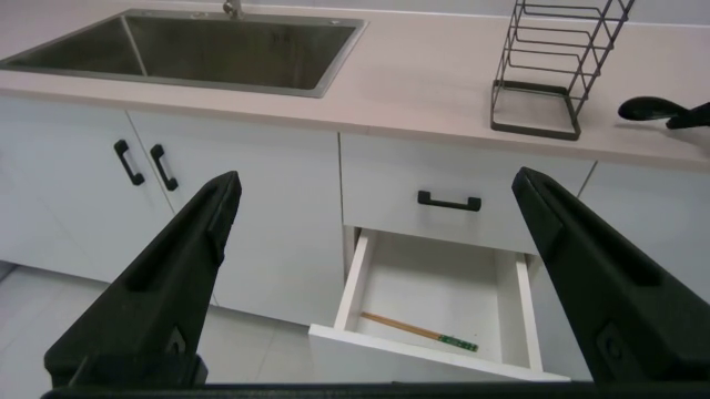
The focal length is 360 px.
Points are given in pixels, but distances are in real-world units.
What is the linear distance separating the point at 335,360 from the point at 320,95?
432mm

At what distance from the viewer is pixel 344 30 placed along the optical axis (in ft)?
2.838

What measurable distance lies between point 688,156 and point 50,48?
1.187 metres

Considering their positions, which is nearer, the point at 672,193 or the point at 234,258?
the point at 672,193

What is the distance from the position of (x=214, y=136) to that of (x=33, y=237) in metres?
0.782

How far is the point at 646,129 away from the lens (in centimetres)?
52.2

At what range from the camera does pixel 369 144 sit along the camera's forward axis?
0.568 meters

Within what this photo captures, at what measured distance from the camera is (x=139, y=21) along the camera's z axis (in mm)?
972

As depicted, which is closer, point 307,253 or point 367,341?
point 367,341

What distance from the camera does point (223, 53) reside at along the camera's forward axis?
0.976 meters

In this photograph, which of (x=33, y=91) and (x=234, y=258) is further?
(x=234, y=258)

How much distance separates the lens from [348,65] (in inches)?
27.44

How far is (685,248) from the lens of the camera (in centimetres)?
58.0

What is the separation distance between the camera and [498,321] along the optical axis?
746mm

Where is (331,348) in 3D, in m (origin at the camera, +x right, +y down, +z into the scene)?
(-0.033, 0.218, 0.564)

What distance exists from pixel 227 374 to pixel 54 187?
0.630 meters

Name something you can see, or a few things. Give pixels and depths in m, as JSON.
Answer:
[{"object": "open drawer", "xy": [437, 299], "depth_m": 0.785}]

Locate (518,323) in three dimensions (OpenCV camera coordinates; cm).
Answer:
(28.9, 20.2, 63.4)
